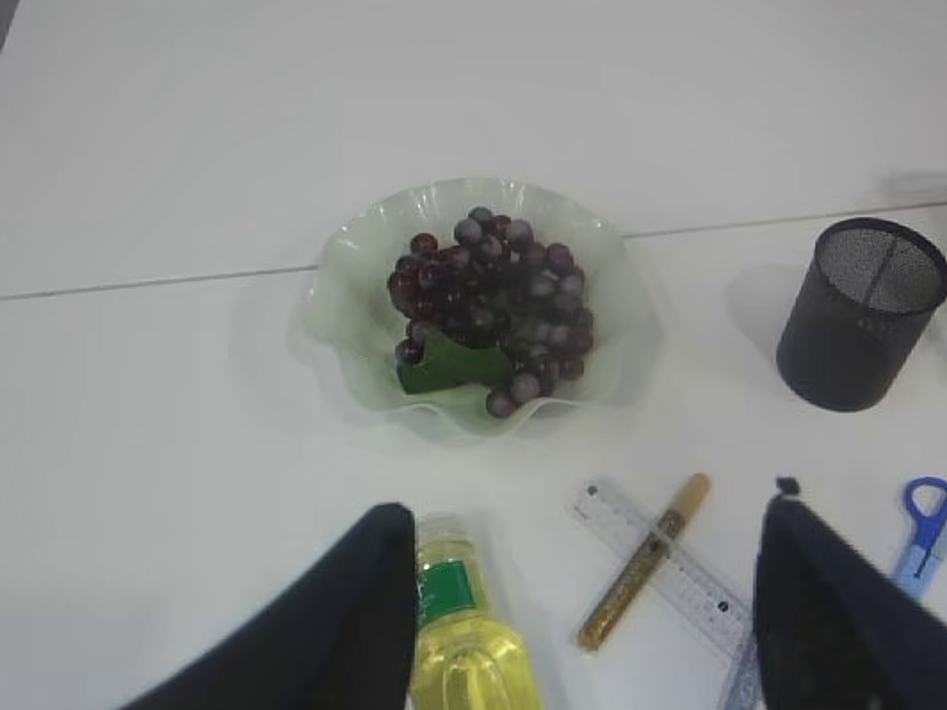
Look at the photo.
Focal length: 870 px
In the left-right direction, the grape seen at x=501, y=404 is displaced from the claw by 49 millimeters to the left.
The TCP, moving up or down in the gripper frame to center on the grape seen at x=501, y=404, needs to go 167 millimeters down.
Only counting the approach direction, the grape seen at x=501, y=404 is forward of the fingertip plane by 393 millimeters.
